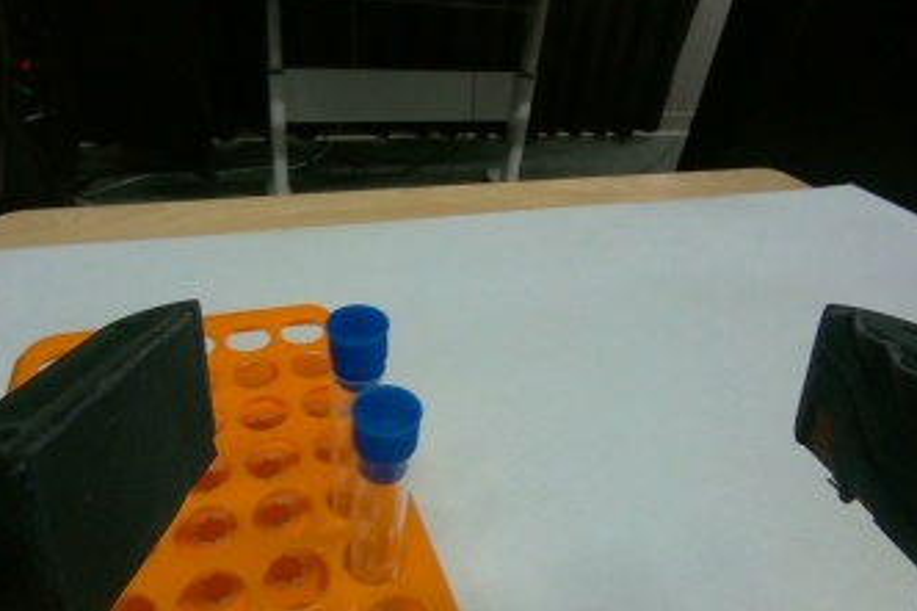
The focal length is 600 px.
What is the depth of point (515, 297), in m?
0.390
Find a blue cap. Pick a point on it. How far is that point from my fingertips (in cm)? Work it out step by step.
Where the fingertips would meet: at (498, 342), depth ~ 11.4 cm
Blue cap: at (354, 322), depth ~ 15.6 cm
Forward = object depth - fingertip depth = 15.6 - 11.4 = 4.2 cm
Right of the fingertips ~ -3.4 cm
Down from the fingertips ~ -0.2 cm
Total distance = sqrt(forward**2 + right**2 + down**2) = sqrt(4.2**2 + (-3.4)**2 + (-0.2)**2) = 5.4 cm
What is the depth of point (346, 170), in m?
2.075
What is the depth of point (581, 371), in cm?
33.6
